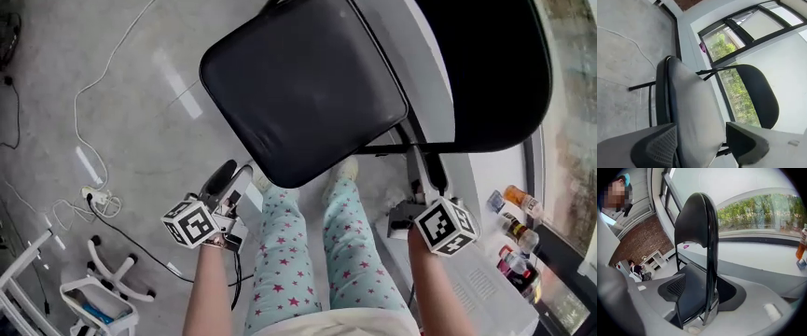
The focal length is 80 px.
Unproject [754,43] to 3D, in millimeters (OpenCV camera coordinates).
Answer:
(679, -527, 832)

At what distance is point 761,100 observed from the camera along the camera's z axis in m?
0.39

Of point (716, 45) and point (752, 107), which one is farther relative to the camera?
point (716, 45)

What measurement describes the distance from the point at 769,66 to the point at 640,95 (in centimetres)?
134.7

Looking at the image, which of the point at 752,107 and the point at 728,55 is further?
the point at 728,55

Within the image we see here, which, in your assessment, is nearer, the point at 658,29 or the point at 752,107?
the point at 752,107

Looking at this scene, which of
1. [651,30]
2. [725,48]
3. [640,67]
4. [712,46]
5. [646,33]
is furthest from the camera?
[712,46]

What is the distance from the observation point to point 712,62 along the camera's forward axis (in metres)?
1.06

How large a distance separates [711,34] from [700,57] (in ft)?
3.15

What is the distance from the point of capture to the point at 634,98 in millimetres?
398

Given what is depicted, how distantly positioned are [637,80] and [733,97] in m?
1.02

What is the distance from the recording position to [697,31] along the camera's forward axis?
138.9 centimetres

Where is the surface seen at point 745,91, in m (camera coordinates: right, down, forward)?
(0.547, 0.094, 0.893)

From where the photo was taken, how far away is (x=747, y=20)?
1.17 meters

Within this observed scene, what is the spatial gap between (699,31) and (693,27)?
0.15 m

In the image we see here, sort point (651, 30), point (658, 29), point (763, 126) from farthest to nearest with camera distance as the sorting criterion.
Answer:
point (658, 29), point (651, 30), point (763, 126)

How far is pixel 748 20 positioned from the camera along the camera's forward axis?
114.5 centimetres

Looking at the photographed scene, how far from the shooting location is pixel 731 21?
1.15 meters

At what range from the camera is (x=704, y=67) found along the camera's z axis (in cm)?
79.4

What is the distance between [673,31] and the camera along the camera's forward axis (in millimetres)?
1382

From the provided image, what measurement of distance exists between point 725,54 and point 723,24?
741 mm

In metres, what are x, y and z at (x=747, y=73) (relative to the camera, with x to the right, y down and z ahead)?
(0.297, -0.071, 0.461)

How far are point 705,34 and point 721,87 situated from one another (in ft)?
3.97
